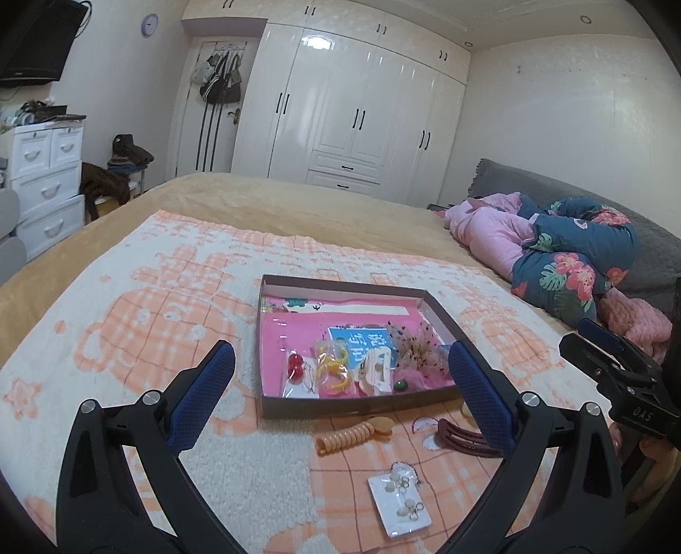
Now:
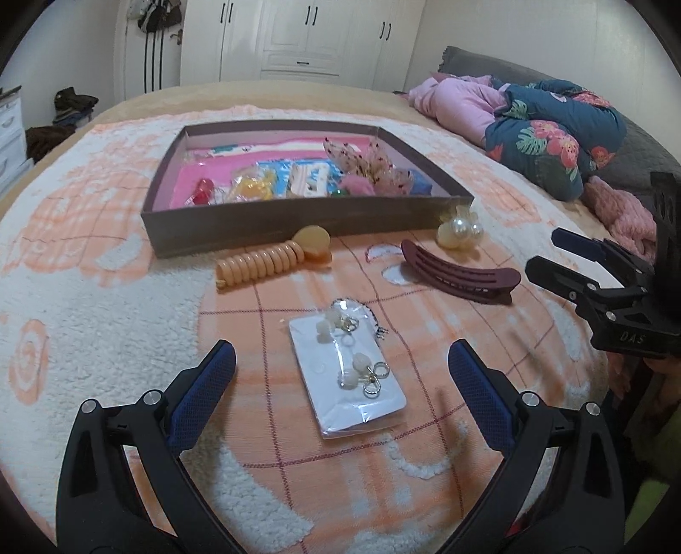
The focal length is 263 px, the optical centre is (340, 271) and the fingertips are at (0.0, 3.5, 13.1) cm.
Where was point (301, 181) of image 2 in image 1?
[372, 369]
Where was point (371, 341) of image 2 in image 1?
[415, 490]
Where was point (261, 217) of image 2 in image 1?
[348, 405]
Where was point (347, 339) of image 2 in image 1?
[401, 489]
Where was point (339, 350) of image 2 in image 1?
[398, 497]
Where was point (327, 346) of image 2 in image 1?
[390, 493]
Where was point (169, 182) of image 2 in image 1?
[260, 343]
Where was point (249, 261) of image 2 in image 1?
[341, 437]
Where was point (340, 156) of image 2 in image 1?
[398, 338]
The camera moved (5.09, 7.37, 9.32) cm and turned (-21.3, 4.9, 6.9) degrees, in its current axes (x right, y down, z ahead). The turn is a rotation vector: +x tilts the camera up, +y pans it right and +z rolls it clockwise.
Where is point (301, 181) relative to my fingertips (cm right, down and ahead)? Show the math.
Match in image 1: (372, 369)
Lens distortion: too large to triangulate
Depth by eye ≈ 21.2 cm
Right of the camera ≈ -3.3 cm
Down from the camera ≈ -7.6 cm
Offset = (right, down, depth) − fingertips = (-3.3, -7.6, 21.2) − (0.0, 3.5, 13.1) = (-3.3, -11.1, 8.1) cm
Between the fingers? no
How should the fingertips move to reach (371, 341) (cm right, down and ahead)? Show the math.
Match in image 1: (415, 490)
Lens distortion: too large to triangulate
Depth by eye ≈ 12.7 cm
Right of the camera = (x − centre x) × depth / focal length = (371 − 340) × 12.7 / 263 = 1.5 cm
Down from the camera = (y − centre y) × depth / focal length = (341 − 271) × 12.7 / 263 = 3.4 cm
Offset = (right, down, depth) − fingertips = (1.5, 3.4, 12.7) − (0.0, 3.5, 13.1) = (1.5, -0.1, -0.4) cm
Between the fingers? yes
